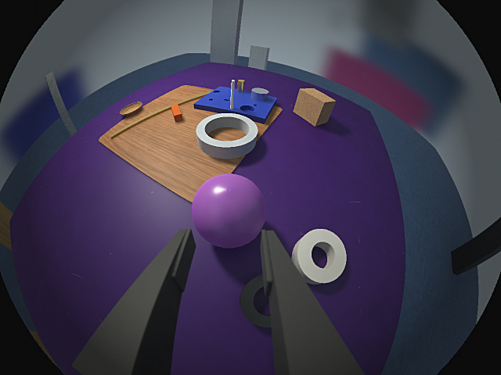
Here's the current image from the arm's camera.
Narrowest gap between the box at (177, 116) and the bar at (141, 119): 1.5 cm
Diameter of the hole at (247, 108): 3.2 cm
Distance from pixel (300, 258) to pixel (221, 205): 10.2 cm
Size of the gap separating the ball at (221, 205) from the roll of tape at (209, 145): 7.2 cm
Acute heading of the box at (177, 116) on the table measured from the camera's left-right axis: 61 deg
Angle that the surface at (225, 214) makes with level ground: 34 deg
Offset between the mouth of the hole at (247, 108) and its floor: 1.1 cm
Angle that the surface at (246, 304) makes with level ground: 0 deg
